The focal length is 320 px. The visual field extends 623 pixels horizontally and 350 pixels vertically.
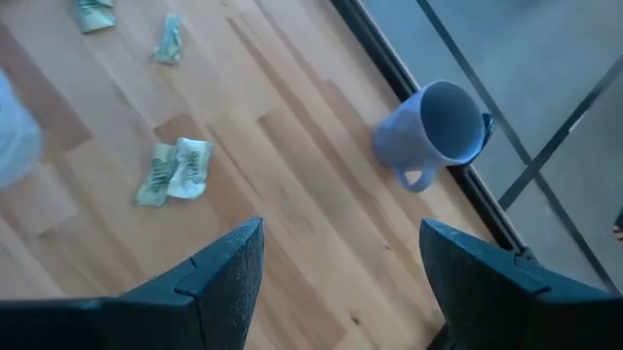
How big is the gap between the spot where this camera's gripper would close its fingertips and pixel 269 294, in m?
0.23

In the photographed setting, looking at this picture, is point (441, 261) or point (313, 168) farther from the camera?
point (313, 168)

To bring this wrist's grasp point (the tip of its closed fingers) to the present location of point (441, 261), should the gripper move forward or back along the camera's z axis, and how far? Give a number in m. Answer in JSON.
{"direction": "back", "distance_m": 0.018}

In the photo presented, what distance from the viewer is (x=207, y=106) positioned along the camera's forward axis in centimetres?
32.6

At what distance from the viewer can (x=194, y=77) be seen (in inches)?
12.81

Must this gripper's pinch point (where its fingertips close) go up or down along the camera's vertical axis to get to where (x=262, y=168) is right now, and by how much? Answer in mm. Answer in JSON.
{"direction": "up", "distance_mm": 27}

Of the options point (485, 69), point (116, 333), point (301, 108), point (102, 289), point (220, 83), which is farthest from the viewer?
point (485, 69)

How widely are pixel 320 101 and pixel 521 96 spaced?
6.772 ft

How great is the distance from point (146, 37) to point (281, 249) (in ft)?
0.84

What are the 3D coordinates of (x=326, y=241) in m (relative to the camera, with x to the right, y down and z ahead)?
(0.011, 0.072, 0.348)

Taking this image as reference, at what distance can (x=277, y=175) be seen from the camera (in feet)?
1.12

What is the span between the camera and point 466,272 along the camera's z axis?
0.258ft

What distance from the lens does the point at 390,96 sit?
0.42 m

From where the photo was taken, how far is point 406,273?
0.38 m

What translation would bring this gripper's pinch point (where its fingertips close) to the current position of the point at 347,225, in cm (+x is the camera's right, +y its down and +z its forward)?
(2.5, 3.7, 25.2)

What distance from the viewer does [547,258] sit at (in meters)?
1.78

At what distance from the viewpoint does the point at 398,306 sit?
1.202ft

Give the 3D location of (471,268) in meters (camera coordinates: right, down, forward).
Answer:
(0.038, 0.023, 0.076)

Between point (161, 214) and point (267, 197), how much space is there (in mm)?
102

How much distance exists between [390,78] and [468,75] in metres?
1.65

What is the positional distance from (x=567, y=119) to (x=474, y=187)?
225.4 cm

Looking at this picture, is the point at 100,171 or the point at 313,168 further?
the point at 313,168

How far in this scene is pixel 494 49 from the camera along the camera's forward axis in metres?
1.93

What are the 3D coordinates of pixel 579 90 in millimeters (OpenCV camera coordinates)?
(1863, -605, 2208)

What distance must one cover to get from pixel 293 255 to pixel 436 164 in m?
0.17

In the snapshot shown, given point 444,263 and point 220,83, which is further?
point 220,83

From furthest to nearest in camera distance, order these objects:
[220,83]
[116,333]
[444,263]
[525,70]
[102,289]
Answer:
[525,70]
[220,83]
[102,289]
[444,263]
[116,333]
